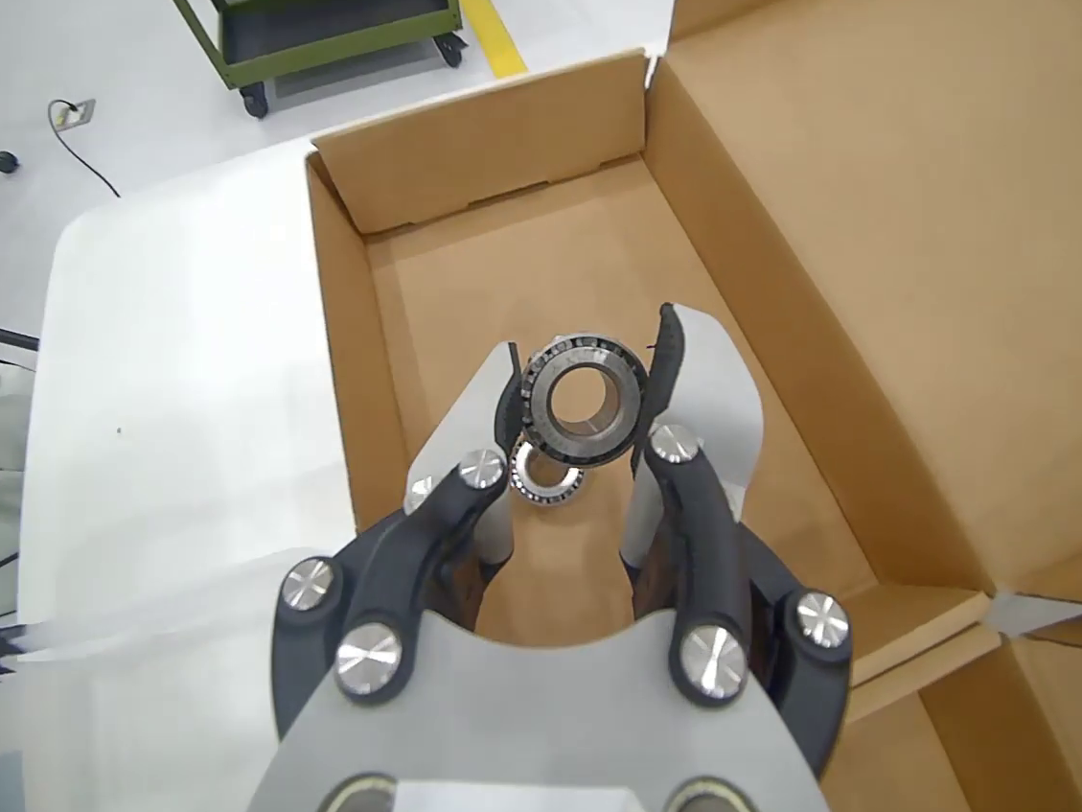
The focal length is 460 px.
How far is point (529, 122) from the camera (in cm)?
27.2
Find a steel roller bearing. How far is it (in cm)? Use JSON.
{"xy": [591, 442], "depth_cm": 12.3}
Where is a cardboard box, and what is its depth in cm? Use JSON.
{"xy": [903, 147], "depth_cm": 20.4}
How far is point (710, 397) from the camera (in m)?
0.09
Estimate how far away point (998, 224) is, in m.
0.18
